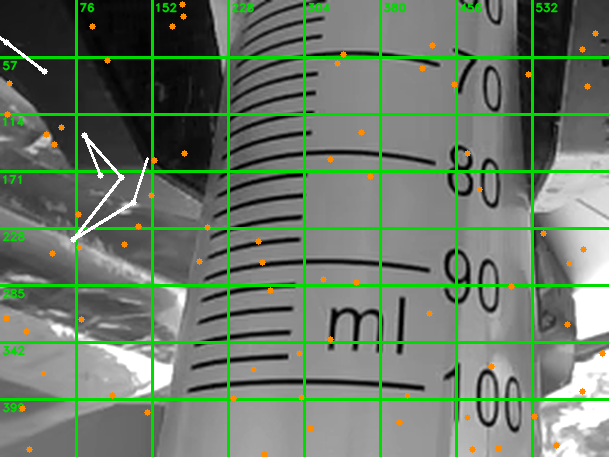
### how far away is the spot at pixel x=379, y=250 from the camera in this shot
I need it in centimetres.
About 7.6 cm

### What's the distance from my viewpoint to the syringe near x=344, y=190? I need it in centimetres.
About 7.8 cm

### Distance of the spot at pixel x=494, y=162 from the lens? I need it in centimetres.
About 8.3 cm

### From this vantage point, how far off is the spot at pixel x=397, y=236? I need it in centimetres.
About 7.6 cm

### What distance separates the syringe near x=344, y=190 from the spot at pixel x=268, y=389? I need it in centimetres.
About 1.8 cm

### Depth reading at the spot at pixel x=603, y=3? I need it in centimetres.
About 6.2 cm

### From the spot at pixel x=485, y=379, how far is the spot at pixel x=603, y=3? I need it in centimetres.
About 3.2 cm

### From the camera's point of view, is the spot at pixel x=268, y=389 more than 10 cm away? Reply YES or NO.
NO

